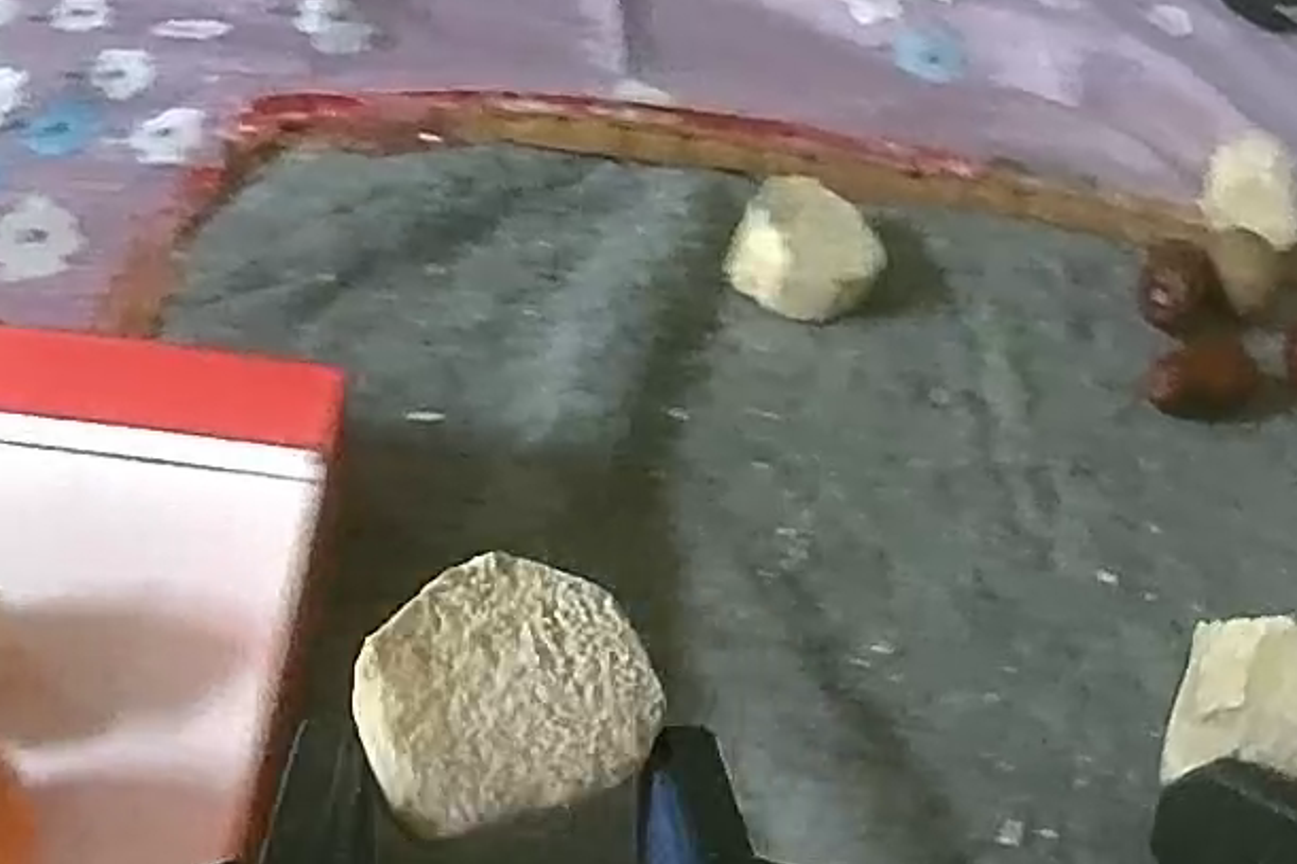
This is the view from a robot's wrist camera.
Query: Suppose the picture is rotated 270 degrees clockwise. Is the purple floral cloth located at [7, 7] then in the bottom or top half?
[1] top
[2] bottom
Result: [2] bottom
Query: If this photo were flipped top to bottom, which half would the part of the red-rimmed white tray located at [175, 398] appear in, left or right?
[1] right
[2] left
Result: [2] left
